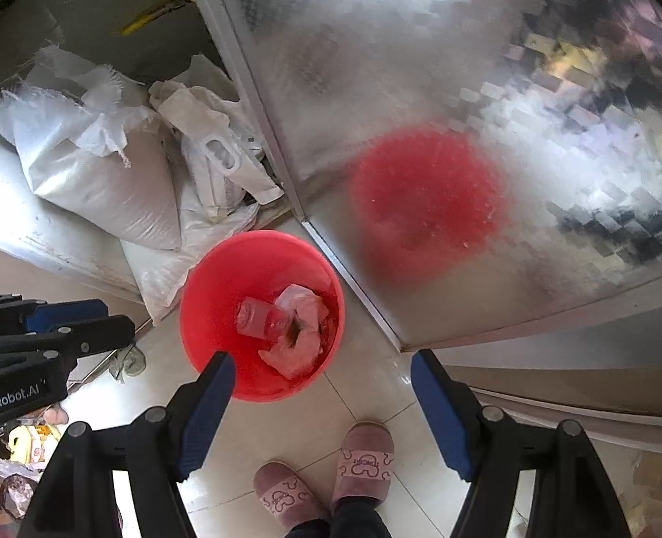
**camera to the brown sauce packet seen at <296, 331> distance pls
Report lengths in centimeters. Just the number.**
51.6

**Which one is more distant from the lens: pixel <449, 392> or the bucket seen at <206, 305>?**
bucket seen at <206, 305>

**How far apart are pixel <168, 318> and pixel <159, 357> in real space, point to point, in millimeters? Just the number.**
97

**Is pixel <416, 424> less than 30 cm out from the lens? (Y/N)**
N

